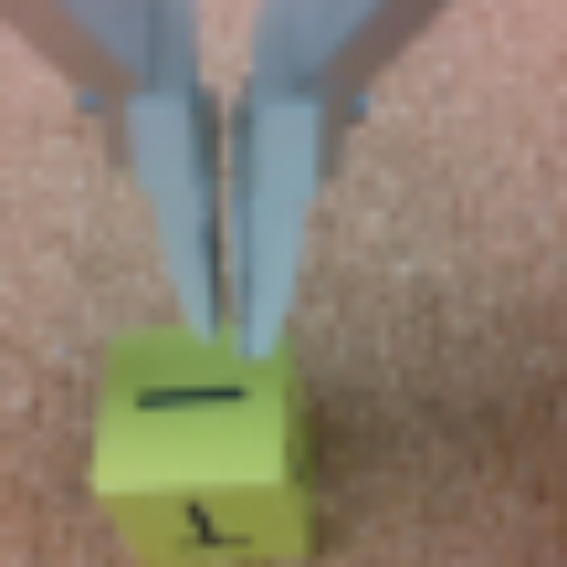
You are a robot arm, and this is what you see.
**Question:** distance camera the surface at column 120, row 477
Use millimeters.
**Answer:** 183

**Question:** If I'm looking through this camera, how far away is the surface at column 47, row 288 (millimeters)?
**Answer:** 258

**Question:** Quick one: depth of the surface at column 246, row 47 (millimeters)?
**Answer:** 290

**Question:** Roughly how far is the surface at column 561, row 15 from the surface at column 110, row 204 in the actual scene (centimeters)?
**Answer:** 12.5

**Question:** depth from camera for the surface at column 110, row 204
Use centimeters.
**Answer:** 27.1

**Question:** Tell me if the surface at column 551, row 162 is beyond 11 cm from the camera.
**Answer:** yes

